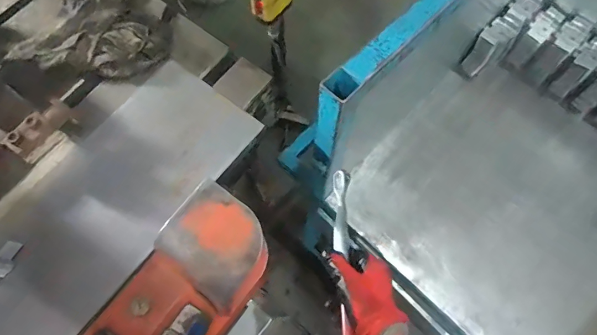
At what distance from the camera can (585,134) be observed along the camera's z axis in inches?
36.22

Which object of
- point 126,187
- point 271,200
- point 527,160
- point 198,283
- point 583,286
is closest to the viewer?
point 198,283

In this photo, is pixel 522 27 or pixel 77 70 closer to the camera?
pixel 77 70

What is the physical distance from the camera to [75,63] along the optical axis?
645 mm

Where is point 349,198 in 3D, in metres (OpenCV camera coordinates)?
(0.106, 0.063, 0.868)

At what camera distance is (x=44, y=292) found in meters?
0.536

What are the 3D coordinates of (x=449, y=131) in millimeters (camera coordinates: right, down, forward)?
(326, -79, 914)

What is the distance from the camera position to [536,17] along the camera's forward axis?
0.892 m

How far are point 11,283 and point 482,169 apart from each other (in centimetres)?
84.5

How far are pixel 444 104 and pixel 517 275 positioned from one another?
37.7cm

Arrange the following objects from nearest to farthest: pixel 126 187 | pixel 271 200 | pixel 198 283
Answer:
pixel 198 283 < pixel 126 187 < pixel 271 200

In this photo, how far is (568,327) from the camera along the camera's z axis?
2.570 feet

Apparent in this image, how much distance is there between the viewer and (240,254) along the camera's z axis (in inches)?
20.83

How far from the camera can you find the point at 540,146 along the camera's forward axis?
0.899 metres

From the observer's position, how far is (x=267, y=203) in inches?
58.75

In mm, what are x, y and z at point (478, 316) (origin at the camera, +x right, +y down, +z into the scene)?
(337, 279, 797)

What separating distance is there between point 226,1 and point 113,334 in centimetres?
158.3

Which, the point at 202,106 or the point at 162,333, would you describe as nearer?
the point at 162,333

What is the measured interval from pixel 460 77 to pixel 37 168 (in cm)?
84.8

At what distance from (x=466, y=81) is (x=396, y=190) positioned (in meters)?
0.305

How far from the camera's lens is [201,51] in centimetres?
67.0

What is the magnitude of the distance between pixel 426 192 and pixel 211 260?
1.694ft

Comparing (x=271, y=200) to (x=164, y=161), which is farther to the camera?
(x=271, y=200)
